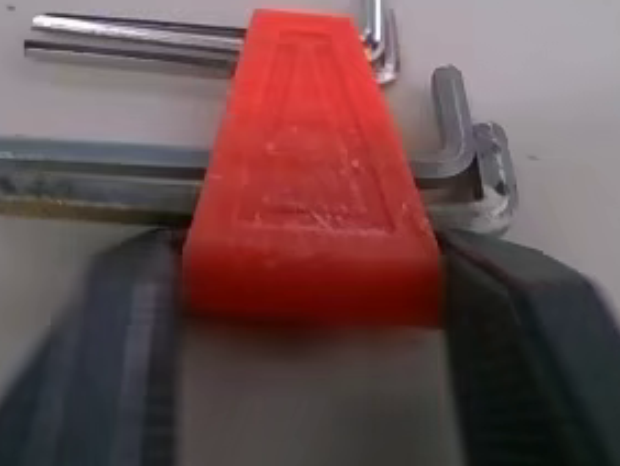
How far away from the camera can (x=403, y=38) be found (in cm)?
13.4

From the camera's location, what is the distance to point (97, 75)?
4.81 inches

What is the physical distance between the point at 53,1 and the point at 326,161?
0.06 meters

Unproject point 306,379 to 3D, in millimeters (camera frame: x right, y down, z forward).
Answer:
(-1, 17, 101)

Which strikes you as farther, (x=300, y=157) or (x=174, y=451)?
(x=300, y=157)

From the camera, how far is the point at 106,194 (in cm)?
10.5

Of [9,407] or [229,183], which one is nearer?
[9,407]

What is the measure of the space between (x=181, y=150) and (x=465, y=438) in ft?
0.16

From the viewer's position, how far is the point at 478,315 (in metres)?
0.09

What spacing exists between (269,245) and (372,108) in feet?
0.10

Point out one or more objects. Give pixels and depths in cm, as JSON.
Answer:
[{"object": "hex key holder", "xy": [313, 165], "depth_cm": 10.3}]

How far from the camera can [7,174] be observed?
0.341 feet

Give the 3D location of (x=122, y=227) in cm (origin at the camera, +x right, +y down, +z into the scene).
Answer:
(-2.4, -0.1, 10.7)

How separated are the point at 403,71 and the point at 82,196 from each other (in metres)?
0.05

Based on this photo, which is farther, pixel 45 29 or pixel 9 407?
pixel 45 29

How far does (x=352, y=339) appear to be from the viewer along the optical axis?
0.10 m

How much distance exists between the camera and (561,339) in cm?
7.4

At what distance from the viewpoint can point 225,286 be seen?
3.61 inches
